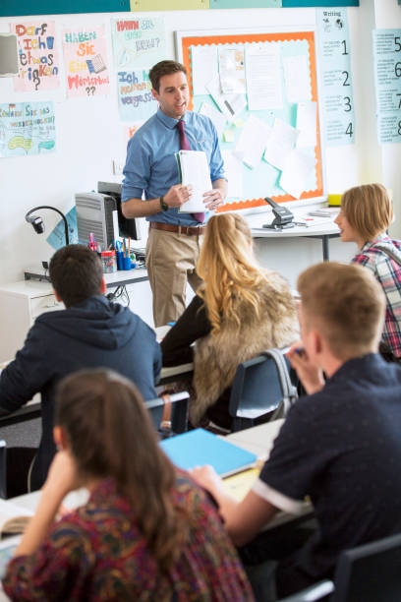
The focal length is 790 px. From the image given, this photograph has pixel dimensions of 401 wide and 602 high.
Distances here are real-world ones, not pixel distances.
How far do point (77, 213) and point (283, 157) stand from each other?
1.96 metres

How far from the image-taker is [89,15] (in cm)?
496

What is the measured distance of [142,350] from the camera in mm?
2355

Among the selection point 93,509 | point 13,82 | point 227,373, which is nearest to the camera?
point 93,509

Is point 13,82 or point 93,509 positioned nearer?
point 93,509

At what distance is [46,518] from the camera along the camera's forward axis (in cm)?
136

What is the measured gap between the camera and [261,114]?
5945mm

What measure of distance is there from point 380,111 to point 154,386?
4.66 m

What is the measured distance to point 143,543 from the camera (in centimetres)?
115

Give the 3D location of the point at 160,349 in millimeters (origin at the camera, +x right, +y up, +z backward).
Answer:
(-137, -167, -2705)

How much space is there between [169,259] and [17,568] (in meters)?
3.20

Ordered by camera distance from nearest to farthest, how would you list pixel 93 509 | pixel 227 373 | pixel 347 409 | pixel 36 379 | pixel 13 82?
1. pixel 93 509
2. pixel 347 409
3. pixel 36 379
4. pixel 227 373
5. pixel 13 82

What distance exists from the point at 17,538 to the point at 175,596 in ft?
1.84

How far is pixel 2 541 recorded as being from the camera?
1616 mm

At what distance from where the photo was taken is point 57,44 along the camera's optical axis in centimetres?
482

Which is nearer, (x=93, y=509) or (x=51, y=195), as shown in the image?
(x=93, y=509)

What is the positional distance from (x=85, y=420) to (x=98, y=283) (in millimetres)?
1270

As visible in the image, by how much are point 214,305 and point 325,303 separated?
3.81ft

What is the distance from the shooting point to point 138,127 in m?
5.24

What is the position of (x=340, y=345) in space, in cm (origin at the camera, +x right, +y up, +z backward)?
(28, -9, -158)

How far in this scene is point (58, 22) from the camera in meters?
4.82

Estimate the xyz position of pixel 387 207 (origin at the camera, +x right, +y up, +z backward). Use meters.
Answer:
(0.76, 0.38, -3.19)

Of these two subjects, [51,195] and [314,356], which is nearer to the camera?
[314,356]
